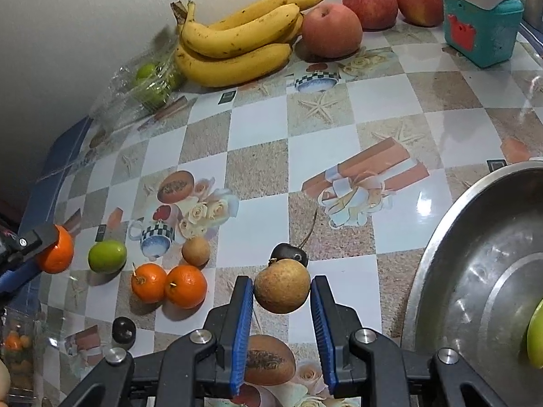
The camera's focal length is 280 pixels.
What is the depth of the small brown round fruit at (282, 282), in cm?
12.4
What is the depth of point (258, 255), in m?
0.23
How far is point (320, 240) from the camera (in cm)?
21.2
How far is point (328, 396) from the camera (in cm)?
16.1
